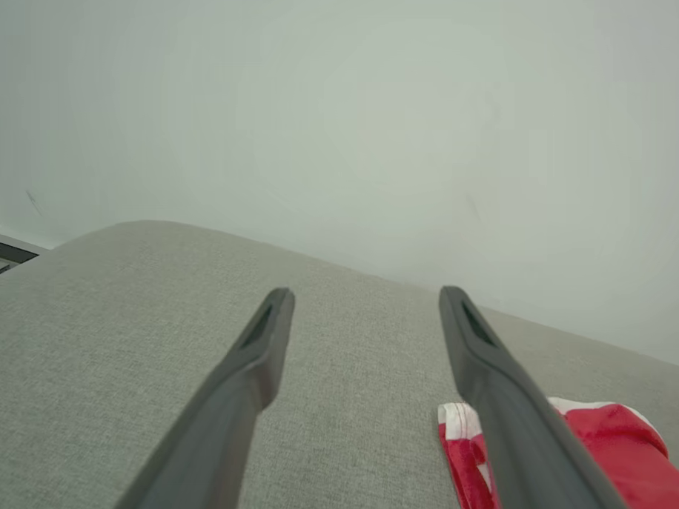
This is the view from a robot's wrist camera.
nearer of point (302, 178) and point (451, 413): Point (451, 413)
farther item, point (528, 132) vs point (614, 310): Point (614, 310)
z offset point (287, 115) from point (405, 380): 34.1 centimeters
